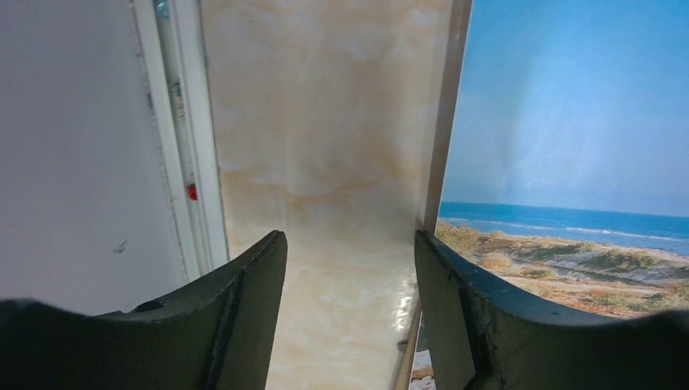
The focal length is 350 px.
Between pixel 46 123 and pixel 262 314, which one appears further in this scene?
pixel 46 123

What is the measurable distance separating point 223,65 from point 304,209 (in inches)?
2.53

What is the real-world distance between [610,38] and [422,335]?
0.145 m

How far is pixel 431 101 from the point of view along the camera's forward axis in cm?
12.2

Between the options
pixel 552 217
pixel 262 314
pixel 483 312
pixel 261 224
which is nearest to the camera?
pixel 483 312

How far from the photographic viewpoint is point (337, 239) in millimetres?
157

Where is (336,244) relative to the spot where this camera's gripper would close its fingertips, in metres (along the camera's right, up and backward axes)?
(-0.006, -0.003, -0.009)

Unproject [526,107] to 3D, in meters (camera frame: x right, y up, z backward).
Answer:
(0.060, 0.030, -0.118)

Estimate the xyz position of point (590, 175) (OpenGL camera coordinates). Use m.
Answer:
(0.086, 0.007, -0.125)

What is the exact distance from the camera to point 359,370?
0.651ft

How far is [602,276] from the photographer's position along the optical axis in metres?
0.143

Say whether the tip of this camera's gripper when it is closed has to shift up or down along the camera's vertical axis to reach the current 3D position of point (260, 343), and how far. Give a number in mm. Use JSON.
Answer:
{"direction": "down", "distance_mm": 26}

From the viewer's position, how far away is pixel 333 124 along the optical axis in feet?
0.432

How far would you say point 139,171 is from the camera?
0.190 metres

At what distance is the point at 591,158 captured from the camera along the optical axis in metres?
0.123

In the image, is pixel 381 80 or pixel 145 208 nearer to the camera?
pixel 381 80

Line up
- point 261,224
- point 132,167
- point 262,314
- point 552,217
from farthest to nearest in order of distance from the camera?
point 132,167
point 261,224
point 552,217
point 262,314

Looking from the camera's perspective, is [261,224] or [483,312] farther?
[261,224]

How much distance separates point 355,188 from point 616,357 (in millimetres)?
108

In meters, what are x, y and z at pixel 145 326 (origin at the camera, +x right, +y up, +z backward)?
(-0.028, -0.018, -0.047)

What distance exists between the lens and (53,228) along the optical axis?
0.143 meters

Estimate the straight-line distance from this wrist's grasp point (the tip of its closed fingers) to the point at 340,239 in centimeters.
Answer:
0.9

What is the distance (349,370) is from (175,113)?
174 mm

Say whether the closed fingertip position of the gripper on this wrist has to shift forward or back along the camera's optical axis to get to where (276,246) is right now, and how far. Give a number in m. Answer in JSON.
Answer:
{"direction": "back", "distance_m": 0.021}

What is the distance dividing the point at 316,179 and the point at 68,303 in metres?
0.126

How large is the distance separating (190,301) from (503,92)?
4.39 inches

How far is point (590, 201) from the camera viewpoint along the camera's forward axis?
129mm
